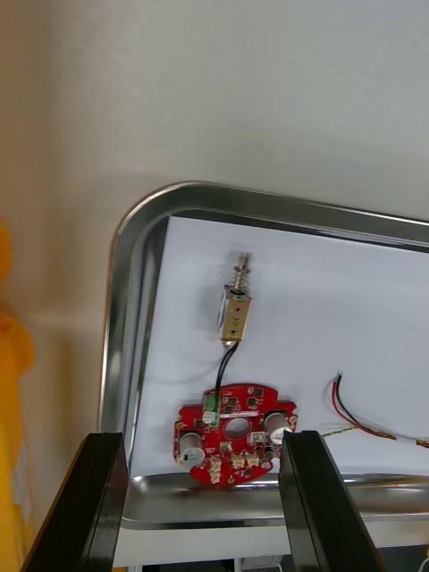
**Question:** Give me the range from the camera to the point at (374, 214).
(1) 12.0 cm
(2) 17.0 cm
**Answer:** 2

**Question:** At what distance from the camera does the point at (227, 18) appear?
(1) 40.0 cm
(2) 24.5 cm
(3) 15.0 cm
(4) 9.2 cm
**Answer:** 3

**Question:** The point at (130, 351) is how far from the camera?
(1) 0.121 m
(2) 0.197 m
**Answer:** 2

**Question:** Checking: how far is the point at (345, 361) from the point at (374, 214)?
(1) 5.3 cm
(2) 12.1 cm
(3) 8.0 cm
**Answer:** 2

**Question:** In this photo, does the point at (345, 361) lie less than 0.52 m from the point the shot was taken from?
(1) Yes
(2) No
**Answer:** 1

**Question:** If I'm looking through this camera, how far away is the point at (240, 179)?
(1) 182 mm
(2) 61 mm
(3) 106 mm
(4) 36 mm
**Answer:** 1

